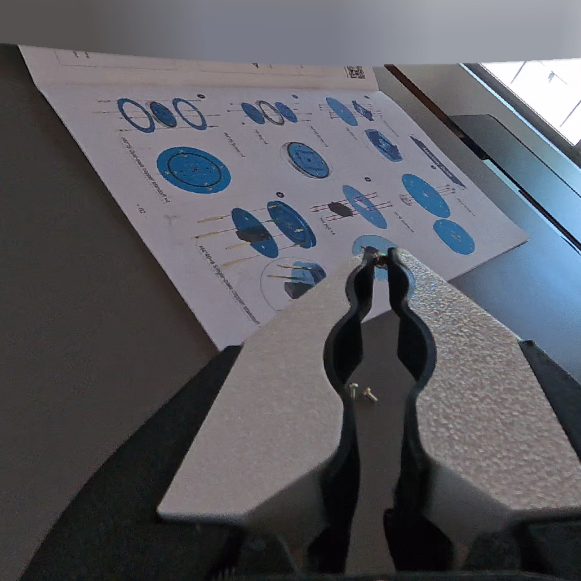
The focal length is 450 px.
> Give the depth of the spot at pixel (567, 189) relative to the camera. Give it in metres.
roughly 0.45 metres
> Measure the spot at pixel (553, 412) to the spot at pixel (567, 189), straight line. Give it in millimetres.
roughly 483 millimetres
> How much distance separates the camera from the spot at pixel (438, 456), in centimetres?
roughly 7 centimetres
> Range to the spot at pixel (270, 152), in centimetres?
roughly 31 centimetres
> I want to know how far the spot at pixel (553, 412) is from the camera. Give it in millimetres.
roughly 71 millimetres
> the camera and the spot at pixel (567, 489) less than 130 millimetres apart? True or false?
true
